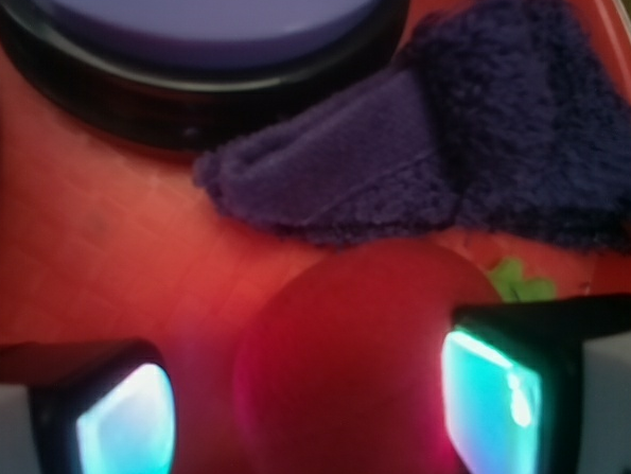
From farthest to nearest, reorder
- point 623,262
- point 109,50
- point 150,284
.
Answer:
point 623,262
point 150,284
point 109,50

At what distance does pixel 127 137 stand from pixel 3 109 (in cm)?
2.9

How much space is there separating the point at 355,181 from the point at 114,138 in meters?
0.048

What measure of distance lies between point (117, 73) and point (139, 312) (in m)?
0.044

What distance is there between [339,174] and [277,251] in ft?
0.077

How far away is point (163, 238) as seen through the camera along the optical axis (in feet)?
0.227

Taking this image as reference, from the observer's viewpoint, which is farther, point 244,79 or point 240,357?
point 240,357

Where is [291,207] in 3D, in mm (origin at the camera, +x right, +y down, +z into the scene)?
(-4, -5, 57)

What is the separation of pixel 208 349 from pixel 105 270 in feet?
0.084

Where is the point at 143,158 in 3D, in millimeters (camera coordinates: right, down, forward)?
(-34, -16, 68)

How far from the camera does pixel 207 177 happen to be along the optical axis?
5.5cm

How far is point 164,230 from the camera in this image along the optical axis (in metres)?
0.069

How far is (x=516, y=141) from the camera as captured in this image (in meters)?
0.056

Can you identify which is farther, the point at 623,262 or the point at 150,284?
the point at 623,262

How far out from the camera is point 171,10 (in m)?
0.041

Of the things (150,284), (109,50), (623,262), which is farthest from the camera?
(623,262)

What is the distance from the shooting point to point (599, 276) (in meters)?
0.096

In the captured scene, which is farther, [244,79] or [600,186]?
[600,186]

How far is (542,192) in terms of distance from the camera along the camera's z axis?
75 millimetres

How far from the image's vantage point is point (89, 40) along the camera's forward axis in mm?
43

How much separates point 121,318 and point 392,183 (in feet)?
0.194

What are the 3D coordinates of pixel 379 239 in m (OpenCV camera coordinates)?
(0.013, 0.000, 0.072)

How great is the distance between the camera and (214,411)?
2.80 inches
